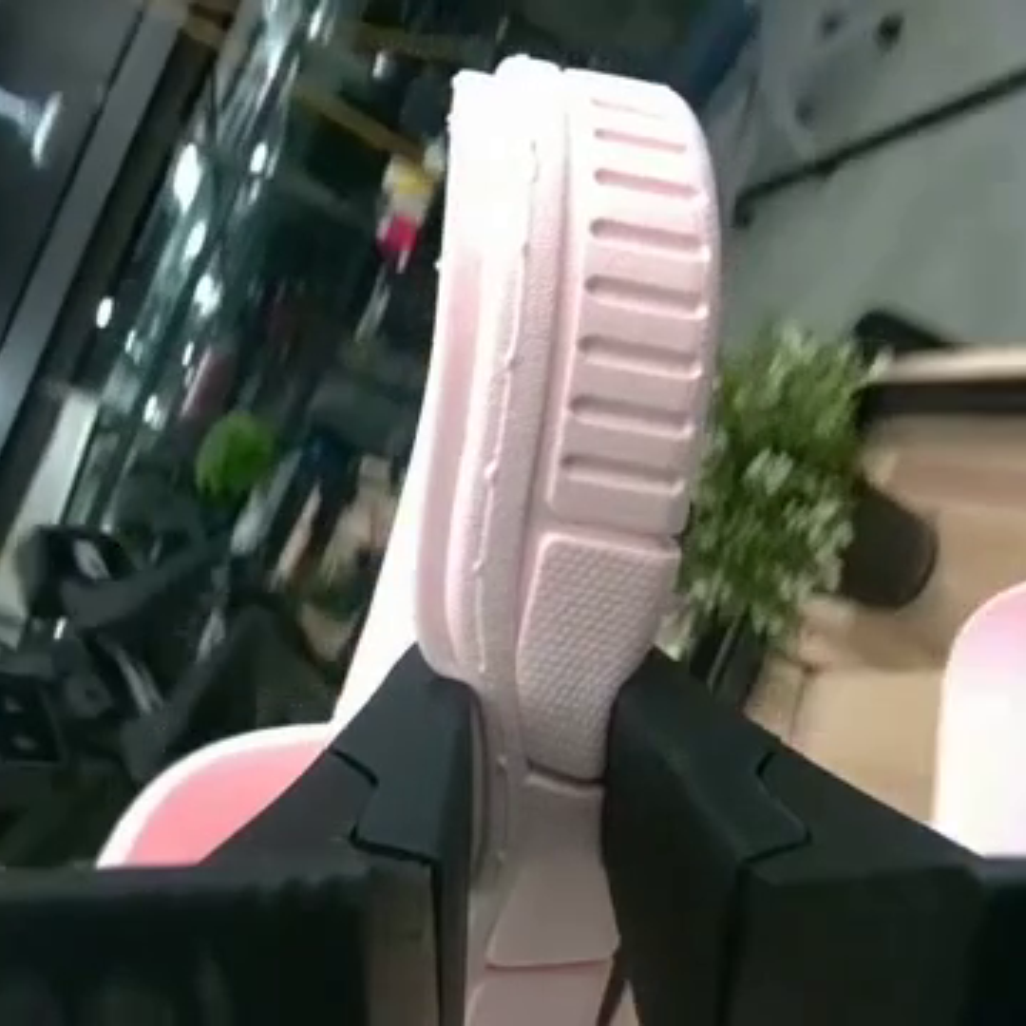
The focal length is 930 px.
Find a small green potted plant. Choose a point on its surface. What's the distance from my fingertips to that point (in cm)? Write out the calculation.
Where the fingertips would meet: pixel (546, 662), depth ≈ 10.9 cm
Small green potted plant: pixel (799, 531), depth ≈ 44.6 cm
Ahead = object depth − fingertip depth = 44.6 − 10.9 = 33.7 cm
Right of the fingertips ≈ 15.4 cm
Down from the fingertips ≈ -0.5 cm
Straight-line distance = √(ahead² + right² + down²) = √(33.7² + 15.4² + (-0.5)²) = 37.1 cm
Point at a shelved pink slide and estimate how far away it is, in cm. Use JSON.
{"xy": [528, 571], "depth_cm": 8.7}
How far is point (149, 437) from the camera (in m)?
4.602
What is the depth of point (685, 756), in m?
0.073
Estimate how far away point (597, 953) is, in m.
0.101
